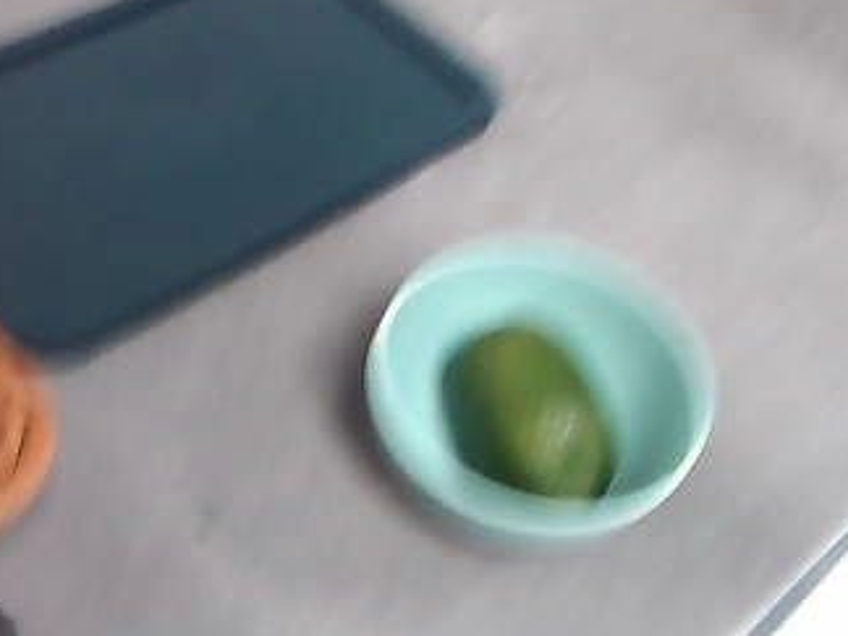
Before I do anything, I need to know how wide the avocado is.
6 cm
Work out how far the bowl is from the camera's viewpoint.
45 cm
